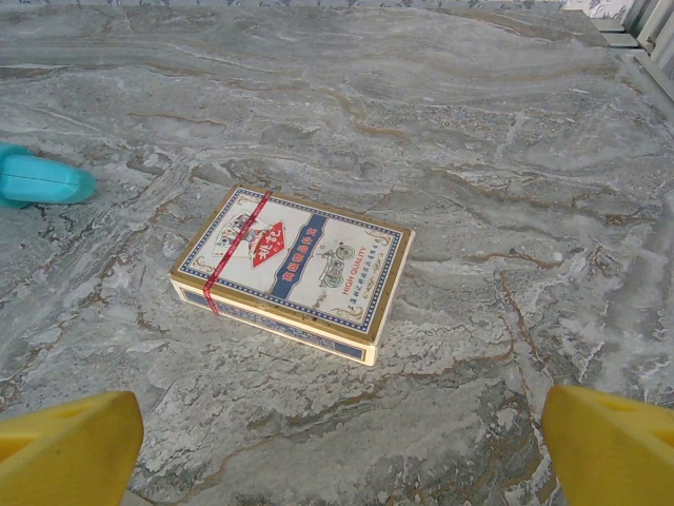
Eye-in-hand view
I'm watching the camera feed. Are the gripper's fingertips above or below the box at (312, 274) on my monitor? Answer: The gripper's fingertips appear below the box at (312, 274) in the photo.
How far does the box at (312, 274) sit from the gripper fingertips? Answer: My estimate: 7.8 cm.
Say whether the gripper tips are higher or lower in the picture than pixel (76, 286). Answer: The gripper tips are lower in the picture.
